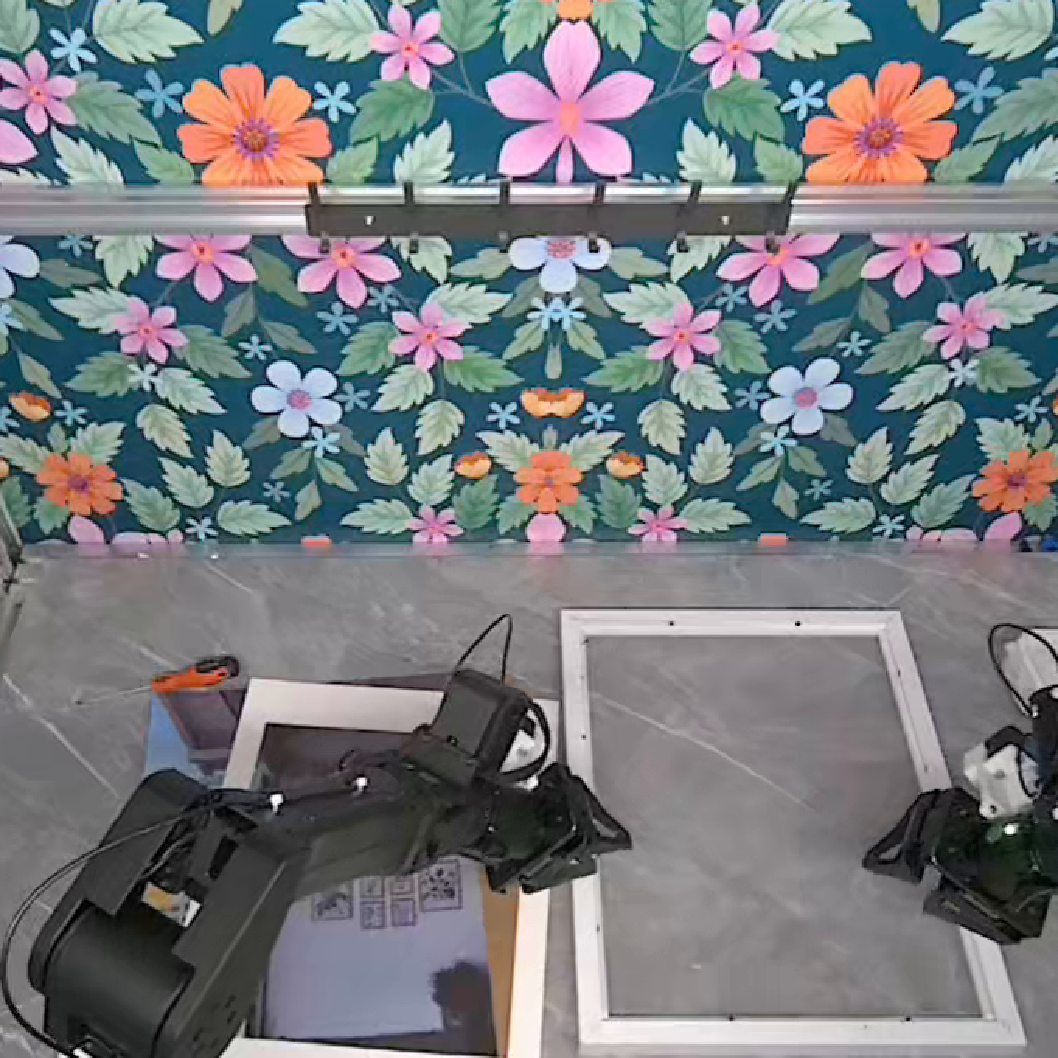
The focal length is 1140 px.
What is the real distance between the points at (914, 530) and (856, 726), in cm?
29.7
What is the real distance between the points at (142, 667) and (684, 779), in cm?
54.3
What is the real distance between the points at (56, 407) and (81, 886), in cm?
70.7
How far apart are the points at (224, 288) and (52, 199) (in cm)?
15.4
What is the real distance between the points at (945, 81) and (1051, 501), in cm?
50.2
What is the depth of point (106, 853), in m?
0.55
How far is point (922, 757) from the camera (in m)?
1.03
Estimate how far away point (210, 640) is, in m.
1.15
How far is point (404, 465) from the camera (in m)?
1.18
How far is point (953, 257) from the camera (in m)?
1.00
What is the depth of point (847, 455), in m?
1.18
